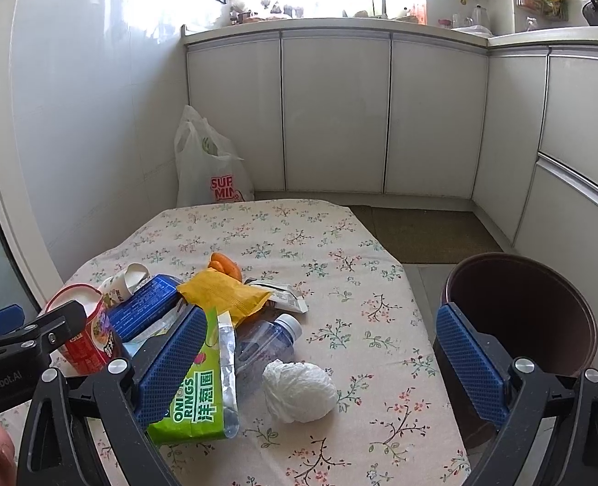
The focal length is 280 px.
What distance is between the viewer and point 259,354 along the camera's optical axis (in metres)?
0.270

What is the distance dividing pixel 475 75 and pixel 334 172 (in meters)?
0.708

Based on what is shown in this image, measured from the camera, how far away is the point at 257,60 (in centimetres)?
89.8

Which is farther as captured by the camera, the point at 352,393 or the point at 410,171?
the point at 410,171

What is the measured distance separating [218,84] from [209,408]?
1.110m

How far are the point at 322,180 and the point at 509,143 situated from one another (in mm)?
742

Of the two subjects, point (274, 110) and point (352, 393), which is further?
point (274, 110)

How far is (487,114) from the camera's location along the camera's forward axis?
84.1 cm

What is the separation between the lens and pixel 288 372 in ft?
0.762

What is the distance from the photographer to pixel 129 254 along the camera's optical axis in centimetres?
49.6

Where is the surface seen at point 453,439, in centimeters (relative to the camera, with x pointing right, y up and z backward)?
(14.0, -19.2, -19.1)

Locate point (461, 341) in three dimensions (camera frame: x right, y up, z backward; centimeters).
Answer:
(5.6, -3.6, -8.4)

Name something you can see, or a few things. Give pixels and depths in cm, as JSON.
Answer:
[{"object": "floral table", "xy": [351, 296], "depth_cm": 38.4}]

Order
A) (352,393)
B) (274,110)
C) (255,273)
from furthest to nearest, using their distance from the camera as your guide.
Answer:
1. (274,110)
2. (255,273)
3. (352,393)

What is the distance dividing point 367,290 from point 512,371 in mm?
337

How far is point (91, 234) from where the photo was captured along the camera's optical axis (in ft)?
2.012

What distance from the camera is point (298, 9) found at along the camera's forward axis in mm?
1209

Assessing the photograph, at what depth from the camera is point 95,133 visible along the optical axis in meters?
0.577
